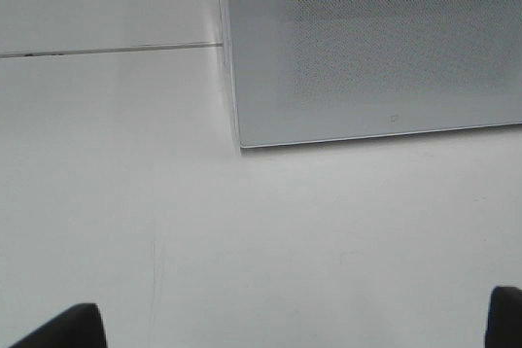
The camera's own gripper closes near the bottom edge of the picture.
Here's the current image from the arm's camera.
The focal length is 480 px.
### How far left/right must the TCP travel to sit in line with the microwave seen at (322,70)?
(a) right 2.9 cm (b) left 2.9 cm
a

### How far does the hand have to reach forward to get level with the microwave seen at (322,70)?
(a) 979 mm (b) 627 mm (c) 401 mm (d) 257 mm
c

